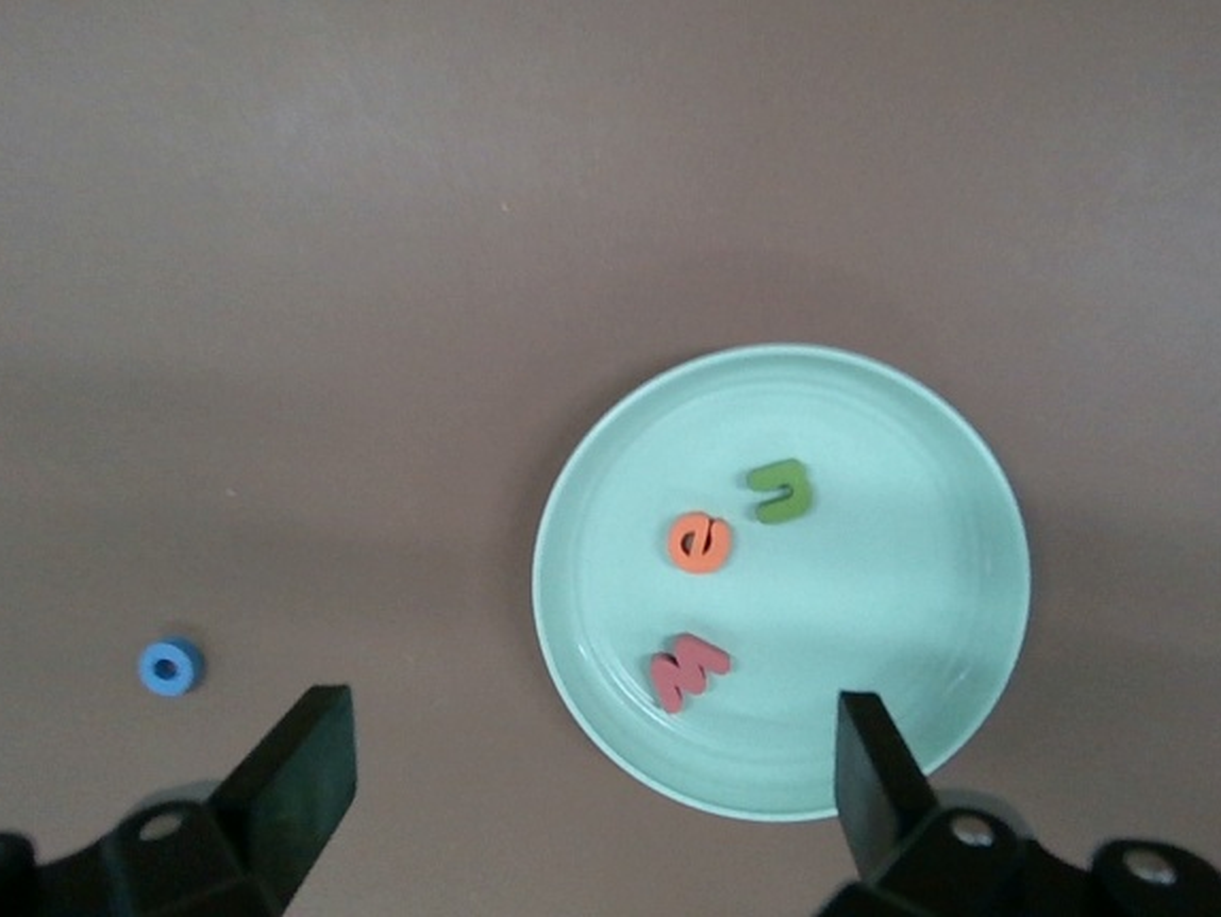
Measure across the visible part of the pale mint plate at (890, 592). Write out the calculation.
Actual size ≈ 19.8 cm
Edge pixels: (553, 679), (1004, 479)
Apparent size = √((1004 − 553)² + (679 − 479)²) = 493 px
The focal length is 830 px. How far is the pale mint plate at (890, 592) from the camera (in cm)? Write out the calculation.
Distance from the camera = focal length × actual size / apparent size = 830 × 19.8 / 493 = 33.3 cm
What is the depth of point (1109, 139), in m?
0.33
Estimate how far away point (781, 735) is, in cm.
35.9
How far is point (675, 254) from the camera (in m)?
0.34
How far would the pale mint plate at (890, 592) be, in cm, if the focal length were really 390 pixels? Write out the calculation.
Distance from the camera = focal length × actual size / apparent size = 390 × 19.8 / 493 = 15.7 cm
